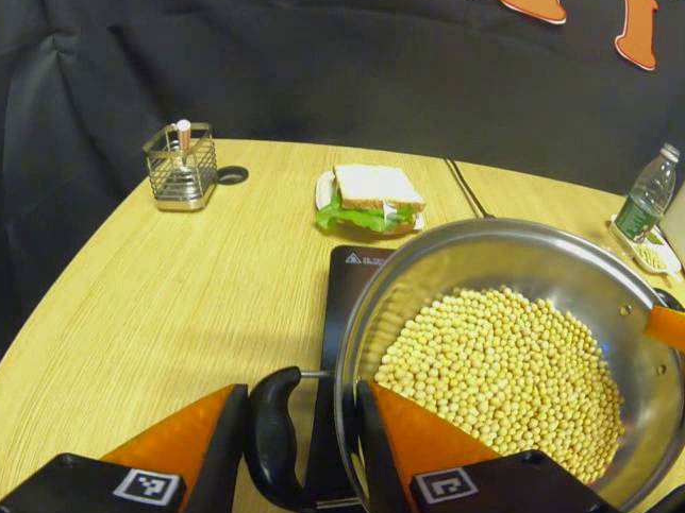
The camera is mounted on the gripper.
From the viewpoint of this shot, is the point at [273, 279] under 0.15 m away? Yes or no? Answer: no
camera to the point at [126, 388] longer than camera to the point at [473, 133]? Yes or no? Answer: no
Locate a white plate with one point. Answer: [327, 194]
